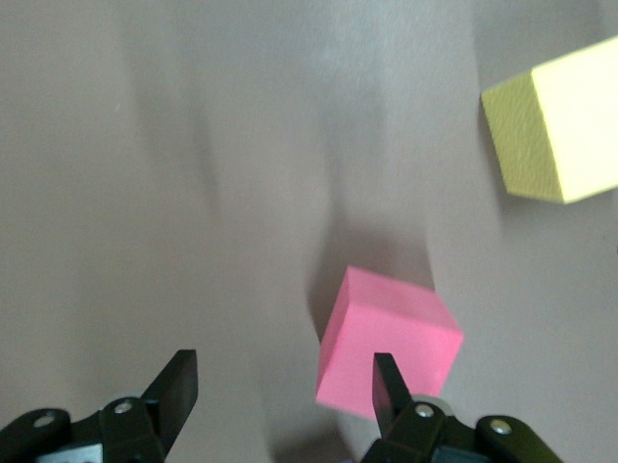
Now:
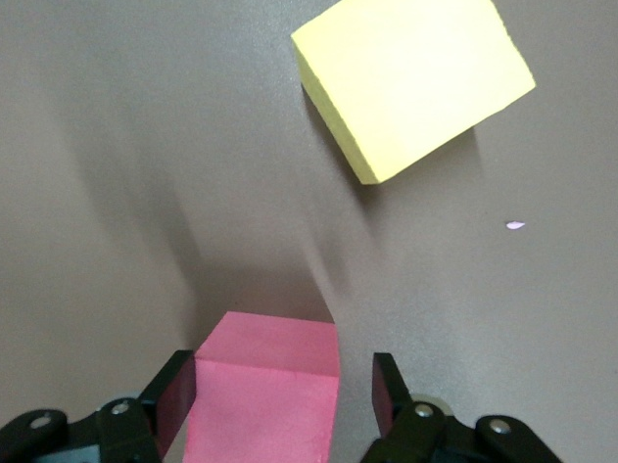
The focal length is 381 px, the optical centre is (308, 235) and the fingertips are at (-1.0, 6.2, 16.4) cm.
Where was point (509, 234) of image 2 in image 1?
out of view
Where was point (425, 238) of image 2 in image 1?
[544, 247]
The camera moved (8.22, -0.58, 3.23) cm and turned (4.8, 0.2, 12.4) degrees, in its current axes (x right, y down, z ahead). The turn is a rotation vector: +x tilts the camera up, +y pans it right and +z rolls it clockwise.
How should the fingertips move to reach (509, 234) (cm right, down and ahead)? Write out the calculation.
In image 1: out of view, so can't triangulate
Depth: about 19.4 cm
Right of the camera = (x - centre x) * depth / focal length = (509 - 308) * 19.4 / 381 = 10.2 cm
Down from the camera = (y - centre y) * depth / focal length = (234 - 235) * 19.4 / 381 = -0.1 cm
From the fingertips = (right, down, depth) - fingertips = (10.2, -0.1, 19.4) - (-1.0, 6.2, 16.4) = (11.2, -6.3, 3.0) cm
Between the fingers? no
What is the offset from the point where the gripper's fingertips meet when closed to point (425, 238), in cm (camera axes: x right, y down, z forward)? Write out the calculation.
In image 1: (544, 247)
Lens distortion: small
Corrected for the turn = (544, 247) rotated by (-4.8, -0.2, -12.4) degrees = (543, 228)
Shift in x = 543 - 425 = 118 px
Pixels from centre = 543 - 308 = 235 px
Depth = (focal length * move right - pixels from centre * move ahead) / shift = (381 * 8.22 - 235 * 3.23) / 118 = (3131.82 - 759.05) / 118 = 2372.77 / 118 = 20.1 cm
Right of the camera = (x - centre x) * depth / focal length = (425 - 308) * 20.1 / 381 = 6.2 cm
Down from the camera = (y - centre y) * depth / focal length = (238 - 235) * 20.1 / 381 = 0.2 cm
From the fingertips = (right, down, depth) - fingertips = (6.2, 0.2, 20.1) - (-1.0, 6.2, 16.4) = (7.2, -6.0, 3.7) cm
Between the fingers? no
